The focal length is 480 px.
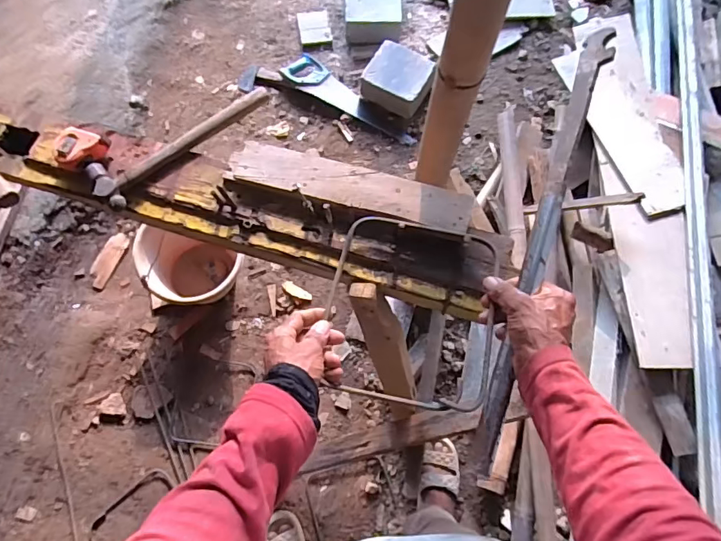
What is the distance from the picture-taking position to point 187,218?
669 millimetres

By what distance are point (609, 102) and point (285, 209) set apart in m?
1.398

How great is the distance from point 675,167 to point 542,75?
2.187ft

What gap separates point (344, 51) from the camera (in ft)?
6.186

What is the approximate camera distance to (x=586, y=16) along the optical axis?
6.510 ft

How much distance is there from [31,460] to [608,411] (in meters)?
1.522

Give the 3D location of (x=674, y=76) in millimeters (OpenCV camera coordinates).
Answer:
(1062, -654, 1613)

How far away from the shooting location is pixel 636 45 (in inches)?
67.89

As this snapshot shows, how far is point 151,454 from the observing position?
1.364 meters

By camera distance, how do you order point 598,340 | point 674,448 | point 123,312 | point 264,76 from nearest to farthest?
point 674,448, point 598,340, point 123,312, point 264,76

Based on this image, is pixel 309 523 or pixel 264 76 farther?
pixel 264 76

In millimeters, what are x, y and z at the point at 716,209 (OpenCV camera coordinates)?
(1081, -185, 1449)

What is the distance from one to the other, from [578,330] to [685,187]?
509 millimetres

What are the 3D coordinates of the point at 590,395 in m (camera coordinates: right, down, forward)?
(0.211, 0.115, 0.439)

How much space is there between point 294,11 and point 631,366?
1819 millimetres

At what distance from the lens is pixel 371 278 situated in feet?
2.060

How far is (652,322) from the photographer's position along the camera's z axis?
119.3 centimetres

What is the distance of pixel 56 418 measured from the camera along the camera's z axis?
1.367 metres

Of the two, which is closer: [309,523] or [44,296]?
[309,523]

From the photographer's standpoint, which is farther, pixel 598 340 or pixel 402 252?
pixel 598 340

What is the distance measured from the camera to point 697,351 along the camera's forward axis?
1.139 meters

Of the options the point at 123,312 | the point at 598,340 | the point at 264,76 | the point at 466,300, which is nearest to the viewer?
the point at 466,300

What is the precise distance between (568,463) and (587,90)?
45.2 centimetres
